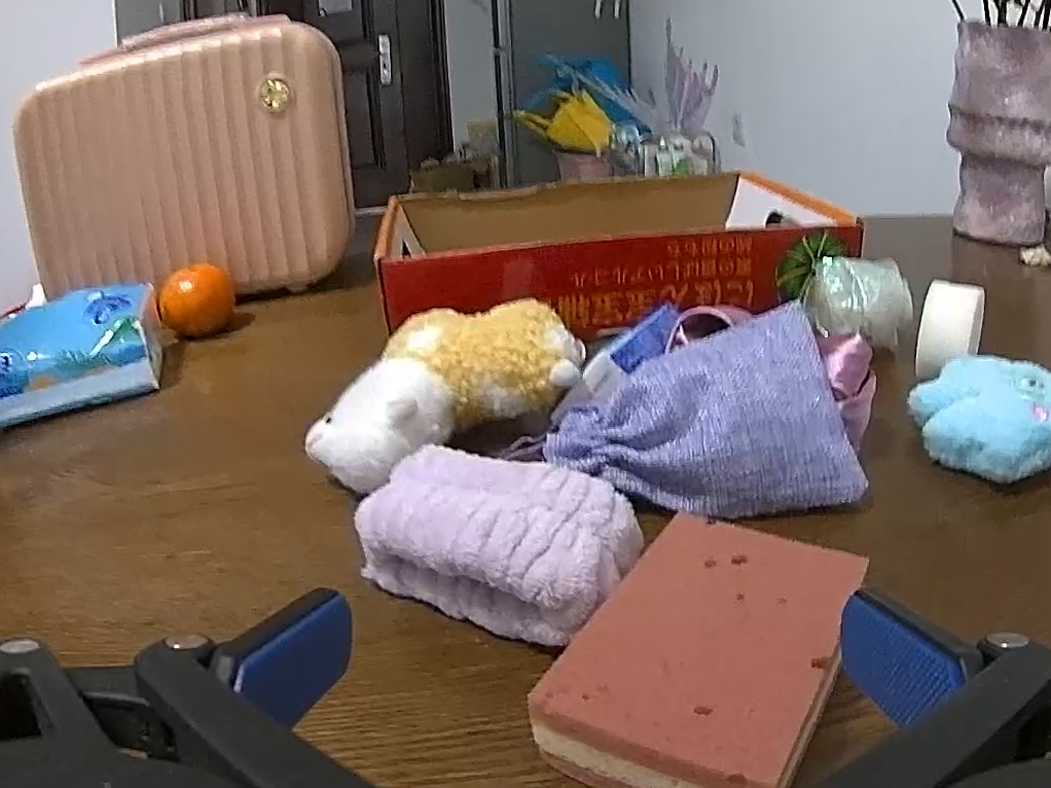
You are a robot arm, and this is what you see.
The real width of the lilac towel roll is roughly 5.9 cm.
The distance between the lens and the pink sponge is 20.6 cm.
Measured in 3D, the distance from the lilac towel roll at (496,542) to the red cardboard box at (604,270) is 27.7 cm.
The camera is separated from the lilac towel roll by 23.4 cm.
